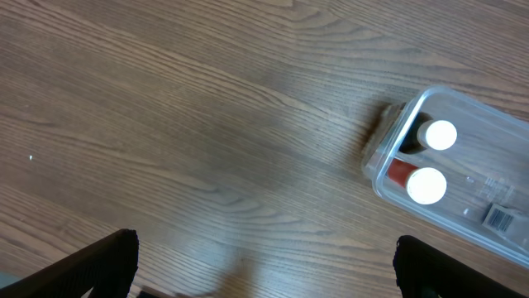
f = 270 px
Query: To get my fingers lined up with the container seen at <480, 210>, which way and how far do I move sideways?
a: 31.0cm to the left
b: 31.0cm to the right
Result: b
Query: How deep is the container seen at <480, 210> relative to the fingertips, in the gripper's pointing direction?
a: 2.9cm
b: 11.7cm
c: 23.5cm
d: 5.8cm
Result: c
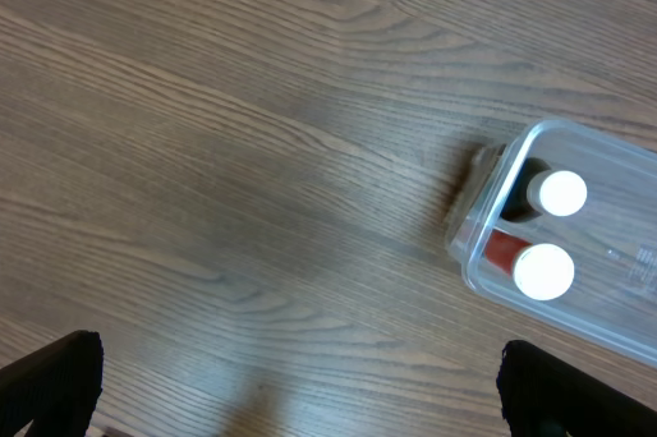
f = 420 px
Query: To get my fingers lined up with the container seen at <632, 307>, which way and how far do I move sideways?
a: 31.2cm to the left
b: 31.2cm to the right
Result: b
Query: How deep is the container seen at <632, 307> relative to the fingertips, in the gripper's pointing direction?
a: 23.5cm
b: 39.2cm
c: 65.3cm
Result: a
